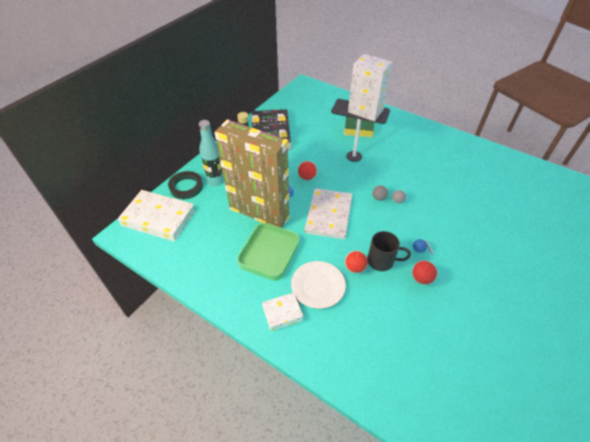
What depth would a depth sensor at the camera report for the box at (254, 172)?
1.08 m
What depth would a depth sensor at the camera report for the bottle at (210, 156)?
1.23 m
What depth would a depth sensor at the camera report for the book at (157, 215)?
1.21 m
What depth would a depth sensor at the camera report for the point at (582, 401)?
0.90 m
What depth would a depth sensor at the camera report for the point at (131, 241)?
1.19 m
What depth would a depth sensor at the camera report for the point at (285, 128)?
1.48 m
Depth order question: does the point at (555, 415) come after the point at (139, 157) going away from the camera? True or false?
false
Quick one: depth of the point at (142, 179)?
1.44 m
